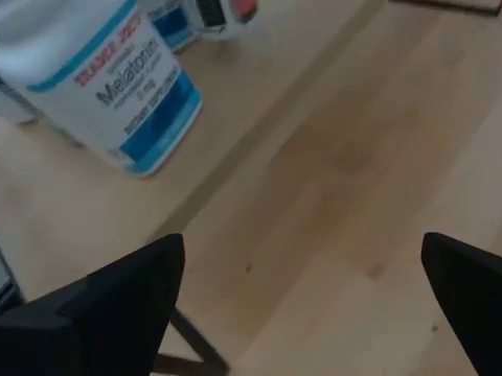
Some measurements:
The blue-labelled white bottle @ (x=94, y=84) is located 9 cm from the end effector's fingertips.
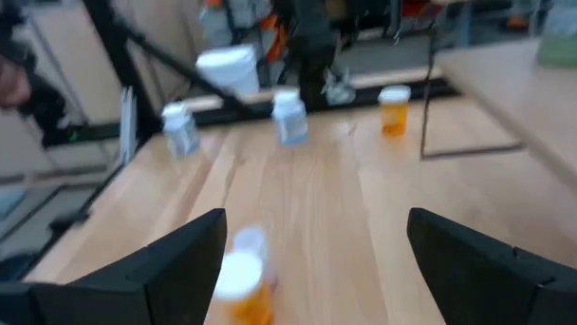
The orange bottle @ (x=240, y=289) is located 15 cm from the end effector's fingertips.
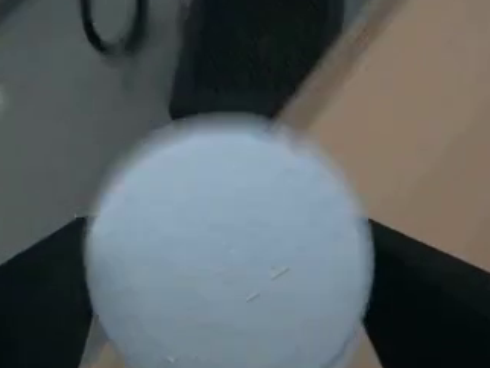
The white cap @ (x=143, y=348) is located 3 cm from the end effector's fingertips.
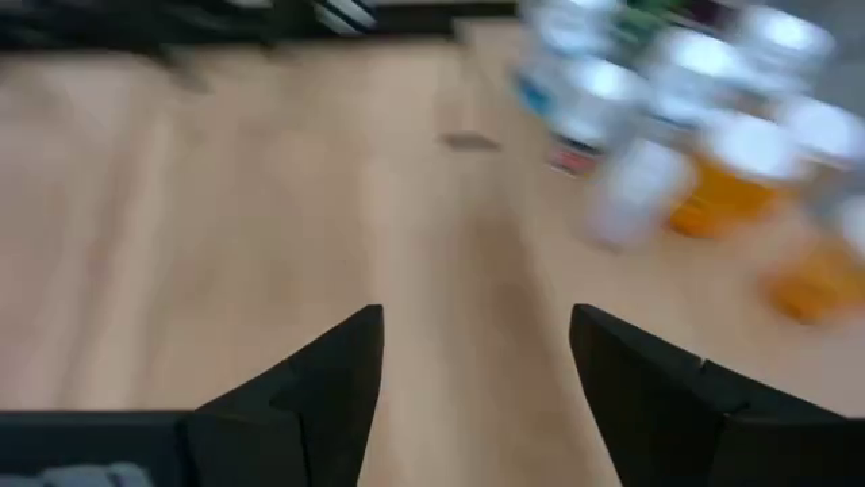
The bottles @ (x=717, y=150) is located 30 cm from the end effector's fingertips.
